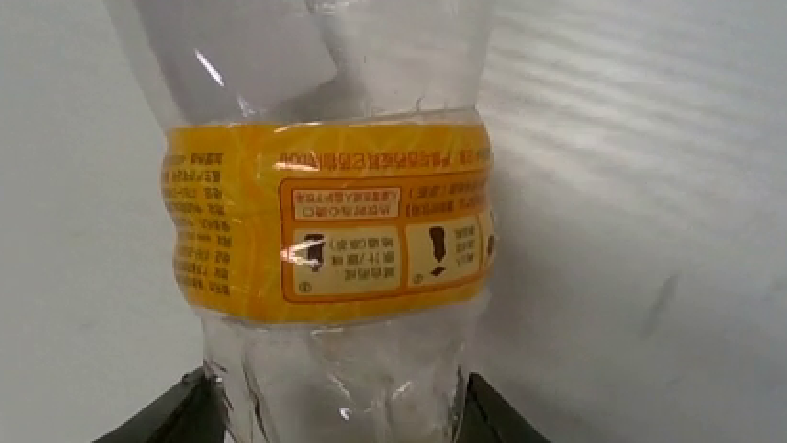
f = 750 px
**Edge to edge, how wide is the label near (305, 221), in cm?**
about 2.8 centimetres

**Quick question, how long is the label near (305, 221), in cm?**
about 5.1 centimetres

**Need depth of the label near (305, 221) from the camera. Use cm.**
about 10.7 centimetres

